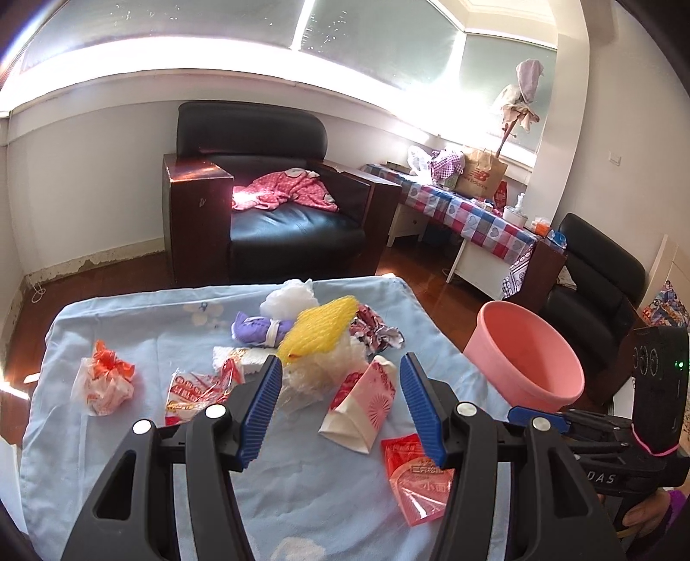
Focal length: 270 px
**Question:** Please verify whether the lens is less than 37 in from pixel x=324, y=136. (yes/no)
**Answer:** No

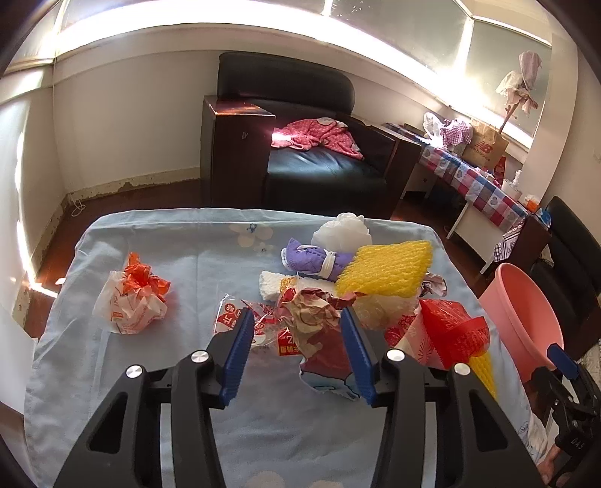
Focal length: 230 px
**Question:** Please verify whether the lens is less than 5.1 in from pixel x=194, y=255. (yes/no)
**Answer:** No

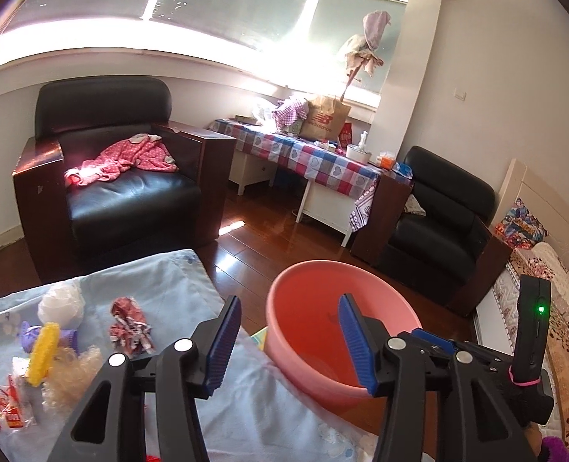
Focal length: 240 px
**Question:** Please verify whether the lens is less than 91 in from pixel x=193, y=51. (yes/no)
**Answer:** Yes

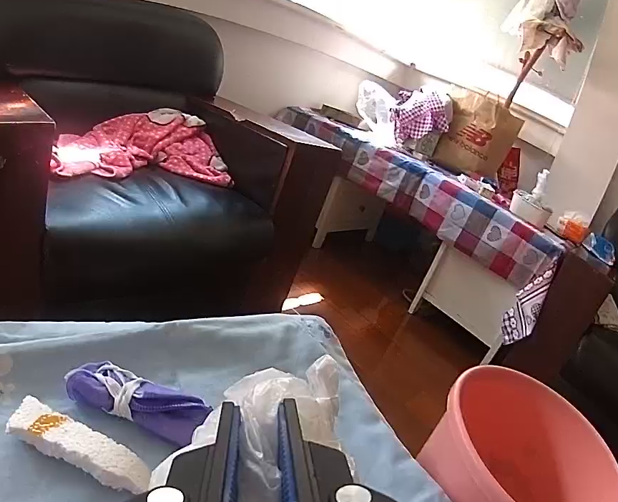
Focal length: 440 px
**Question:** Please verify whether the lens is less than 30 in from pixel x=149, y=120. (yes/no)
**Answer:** No

